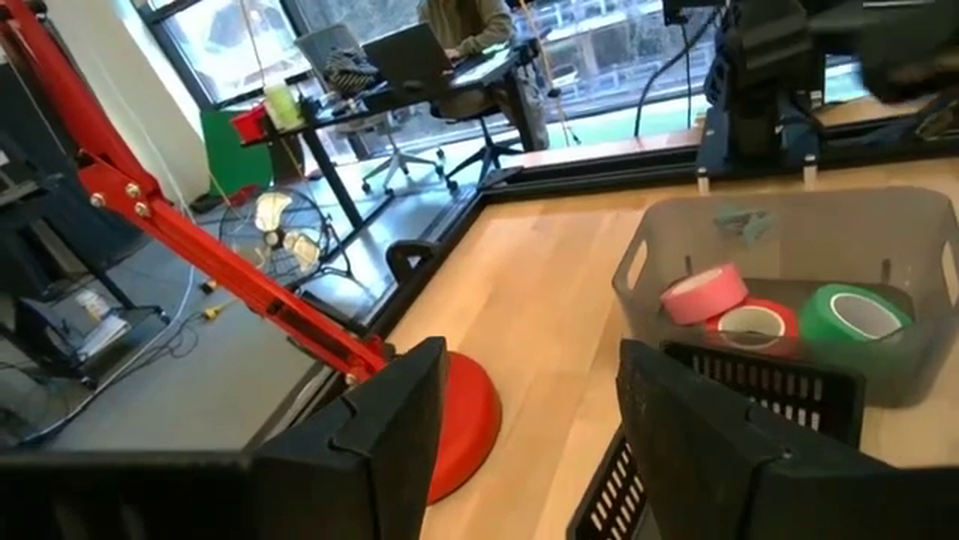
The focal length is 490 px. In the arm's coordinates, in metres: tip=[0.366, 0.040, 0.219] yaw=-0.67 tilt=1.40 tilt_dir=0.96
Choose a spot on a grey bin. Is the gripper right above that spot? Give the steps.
Grey bin: at (928, 225)
Going straight down, the gripper lands: below the picture
Gap right in the picture ≈ 0.264 m
Gap up in the picture ≈ 0.221 m
Picture right, in the arm's axes = (cos(yaw), sin(yaw)) = (cos(-0.67), sin(-0.67)) = (0.784, -0.621)
Picture up, in the arm's axes = (-sin(yaw), cos(yaw)) = (0.621, 0.784)
Move = gap right × picture right + gap up × picture up = 0.264 × (0.784, -0.621) + 0.221 × (0.621, 0.784) = (0.344, 0.009) m
New position = tip + move = (0.366, 0.040) + (0.344, 0.009) = (0.710, 0.049) m
Length of the move = √(0.344² + 0.009²) = 0.344 m
Lined up (within 0.02 m)? 0.344 ≥ 0.02, so no
